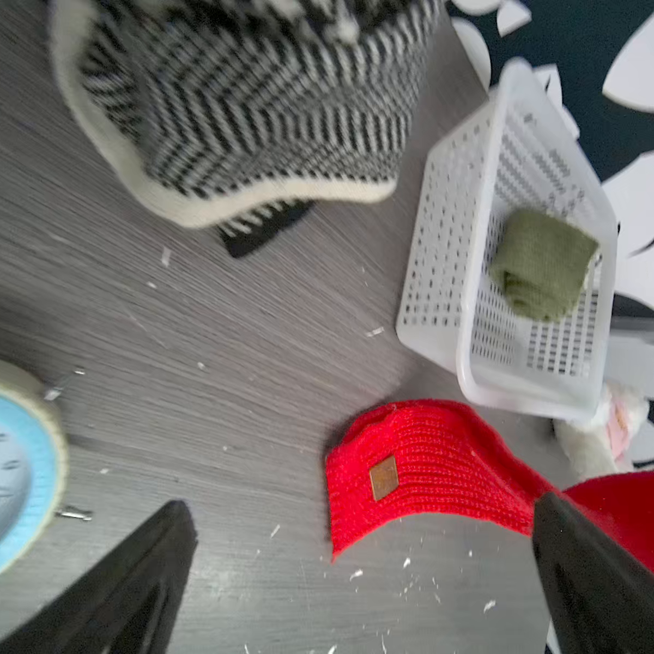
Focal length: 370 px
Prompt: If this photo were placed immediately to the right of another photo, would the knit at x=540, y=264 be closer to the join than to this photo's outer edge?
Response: no

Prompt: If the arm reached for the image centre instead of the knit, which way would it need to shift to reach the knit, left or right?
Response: right

